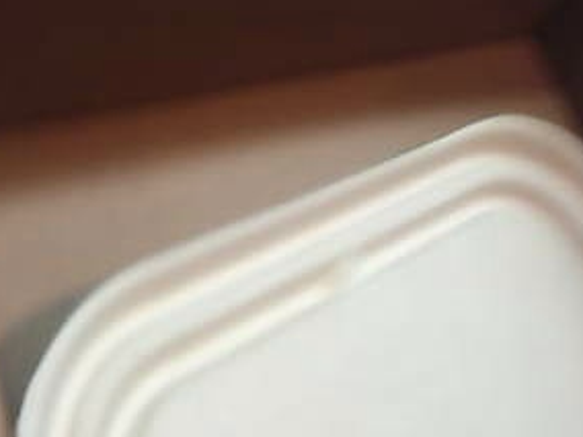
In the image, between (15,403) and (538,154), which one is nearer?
(15,403)

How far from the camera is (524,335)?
0.819ft

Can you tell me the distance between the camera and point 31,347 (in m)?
0.218

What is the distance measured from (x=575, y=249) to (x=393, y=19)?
8.2 centimetres

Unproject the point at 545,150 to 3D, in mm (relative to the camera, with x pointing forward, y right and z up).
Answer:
(263, 69, 18)

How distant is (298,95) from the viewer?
0.891 feet

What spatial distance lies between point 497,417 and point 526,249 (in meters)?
0.048

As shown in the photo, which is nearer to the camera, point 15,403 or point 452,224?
point 15,403

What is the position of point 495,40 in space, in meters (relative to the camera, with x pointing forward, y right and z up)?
(0.302, 0.064, 0.056)

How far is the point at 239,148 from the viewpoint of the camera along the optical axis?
25.8 centimetres

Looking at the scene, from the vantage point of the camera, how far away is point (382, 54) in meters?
0.281

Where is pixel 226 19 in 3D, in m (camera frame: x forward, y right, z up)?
(0.232, -0.016, 0.049)

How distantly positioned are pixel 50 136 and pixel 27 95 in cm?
1.5

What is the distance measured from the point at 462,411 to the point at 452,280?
0.033m

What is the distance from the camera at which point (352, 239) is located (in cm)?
22.3

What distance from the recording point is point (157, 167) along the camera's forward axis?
0.247 m

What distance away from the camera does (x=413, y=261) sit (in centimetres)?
23.8

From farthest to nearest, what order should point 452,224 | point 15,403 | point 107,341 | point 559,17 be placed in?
point 559,17
point 452,224
point 15,403
point 107,341

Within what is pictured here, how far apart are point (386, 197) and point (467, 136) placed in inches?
1.27

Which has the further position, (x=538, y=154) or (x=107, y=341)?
(x=538, y=154)

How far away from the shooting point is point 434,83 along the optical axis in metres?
0.290

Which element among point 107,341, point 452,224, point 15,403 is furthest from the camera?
point 452,224
